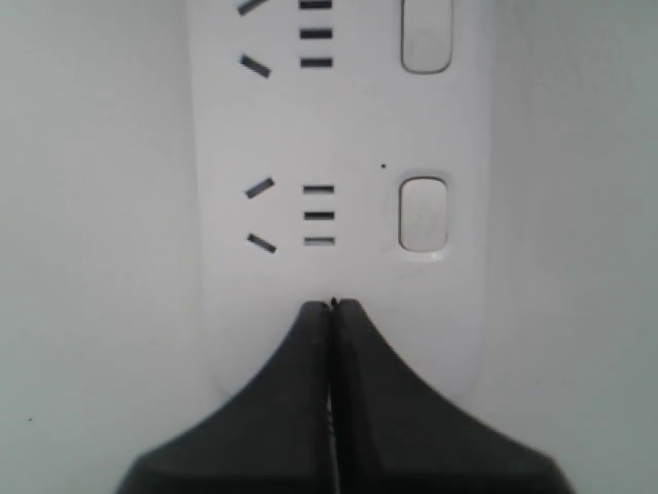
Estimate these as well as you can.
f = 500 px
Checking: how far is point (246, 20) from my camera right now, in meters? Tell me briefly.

Point (246, 20) sits 0.121 meters from the camera.

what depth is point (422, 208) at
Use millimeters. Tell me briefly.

From where the picture was taken, point (422, 208) is about 125 millimeters away.

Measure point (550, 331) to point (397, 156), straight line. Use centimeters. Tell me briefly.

The direct distance between point (550, 331) and point (397, 156) works out to 7.4 centimeters.

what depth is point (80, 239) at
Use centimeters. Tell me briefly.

Relative to the camera, point (80, 239) sits at a depth of 15.4 centimeters.

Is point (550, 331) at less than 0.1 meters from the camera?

No.

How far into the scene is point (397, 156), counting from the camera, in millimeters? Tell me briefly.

The estimated depth of point (397, 156) from the camera is 123 millimeters.

